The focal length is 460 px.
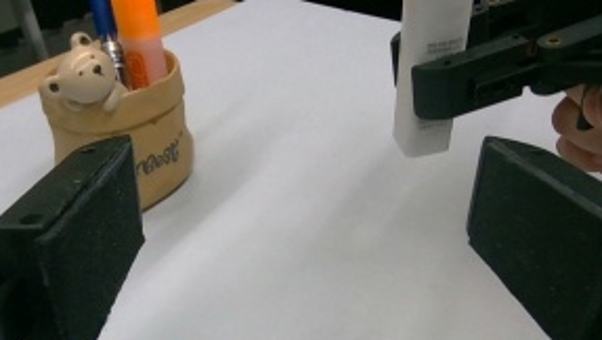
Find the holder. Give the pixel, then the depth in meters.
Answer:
(143, 131), 0.245 meters

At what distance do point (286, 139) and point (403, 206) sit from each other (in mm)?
104

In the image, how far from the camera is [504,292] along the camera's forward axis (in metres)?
0.235

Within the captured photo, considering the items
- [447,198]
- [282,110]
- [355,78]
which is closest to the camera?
[447,198]

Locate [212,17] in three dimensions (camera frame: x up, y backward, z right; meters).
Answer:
(0.183, -0.548, -0.107)

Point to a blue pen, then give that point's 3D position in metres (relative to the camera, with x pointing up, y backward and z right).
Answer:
(99, 1), at (0.101, -0.267, -0.120)

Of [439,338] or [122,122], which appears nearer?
[439,338]

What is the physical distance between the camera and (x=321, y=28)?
525mm

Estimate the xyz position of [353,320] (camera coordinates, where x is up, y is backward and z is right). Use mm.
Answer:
(-72, -218, 25)

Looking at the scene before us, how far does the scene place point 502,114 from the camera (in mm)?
378

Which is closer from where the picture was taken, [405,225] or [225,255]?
[225,255]

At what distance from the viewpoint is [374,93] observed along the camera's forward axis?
1.318ft

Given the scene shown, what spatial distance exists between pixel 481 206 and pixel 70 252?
84mm

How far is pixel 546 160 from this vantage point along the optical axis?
9.2 centimetres

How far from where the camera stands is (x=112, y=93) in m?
0.222

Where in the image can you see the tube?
[435,49]

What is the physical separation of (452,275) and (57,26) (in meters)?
2.425

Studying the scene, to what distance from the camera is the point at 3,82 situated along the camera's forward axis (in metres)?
0.441

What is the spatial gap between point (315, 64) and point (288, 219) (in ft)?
0.721

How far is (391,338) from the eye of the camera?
21.1cm
